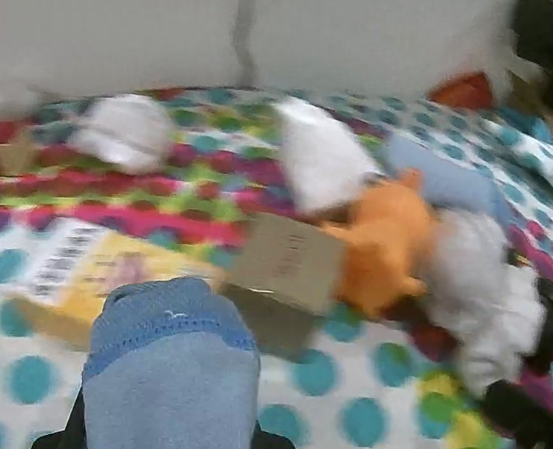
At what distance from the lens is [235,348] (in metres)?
0.091

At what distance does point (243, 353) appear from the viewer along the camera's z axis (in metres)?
0.091

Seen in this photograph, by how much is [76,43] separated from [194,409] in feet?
1.069

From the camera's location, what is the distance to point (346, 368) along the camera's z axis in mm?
200

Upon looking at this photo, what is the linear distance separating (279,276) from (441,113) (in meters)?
0.342

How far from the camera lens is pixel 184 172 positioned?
0.283 meters

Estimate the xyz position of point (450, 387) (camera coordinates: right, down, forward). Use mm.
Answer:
(94, 78, 203)

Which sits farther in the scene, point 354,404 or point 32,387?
point 354,404

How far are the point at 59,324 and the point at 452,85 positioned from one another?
44.4 centimetres

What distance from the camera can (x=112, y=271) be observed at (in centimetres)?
17.8

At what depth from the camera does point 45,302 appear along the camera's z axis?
6.30 inches

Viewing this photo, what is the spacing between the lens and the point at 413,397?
0.641 feet

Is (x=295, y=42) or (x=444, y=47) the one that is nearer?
(x=295, y=42)

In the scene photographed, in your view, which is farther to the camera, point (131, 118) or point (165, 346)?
point (131, 118)

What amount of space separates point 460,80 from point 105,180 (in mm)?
383

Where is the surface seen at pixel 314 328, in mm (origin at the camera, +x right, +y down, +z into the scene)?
(16, 42, 175)

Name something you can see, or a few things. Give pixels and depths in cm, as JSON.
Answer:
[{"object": "blue sock", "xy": [172, 430], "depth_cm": 7.2}]

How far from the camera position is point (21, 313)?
0.574 ft
